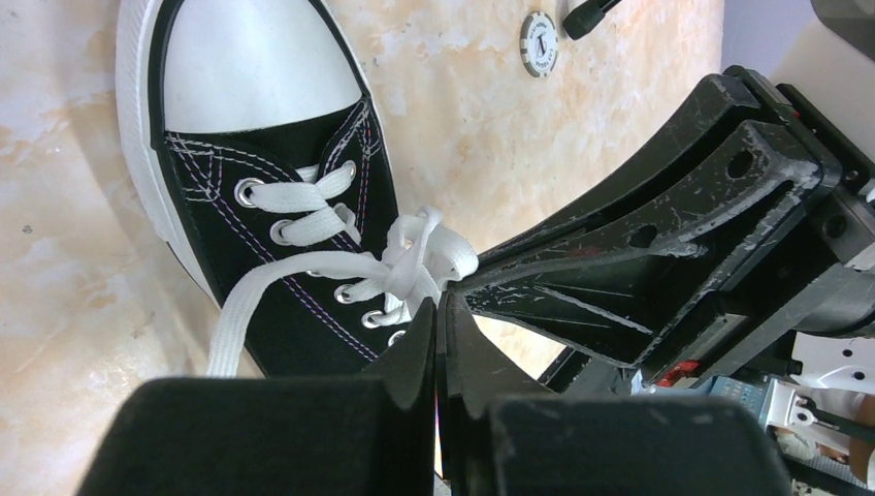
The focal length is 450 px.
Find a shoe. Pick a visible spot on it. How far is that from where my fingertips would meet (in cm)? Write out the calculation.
Where the fingertips would meet: at (445, 306), depth ≈ 14.9 cm
Shoe: at (253, 145), depth ≈ 13.2 cm
Forward = object depth - fingertip depth = 13.2 - 14.9 = -1.7 cm
Right of the fingertips ≈ -5.7 cm
Down from the fingertips ≈ -5.0 cm
Total distance = √(forward² + right² + down²) = √((-1.7)² + (-5.7)² + (-5.0)²) = 7.8 cm
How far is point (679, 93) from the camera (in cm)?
49.9
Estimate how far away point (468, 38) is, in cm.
24.7
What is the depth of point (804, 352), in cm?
41.2
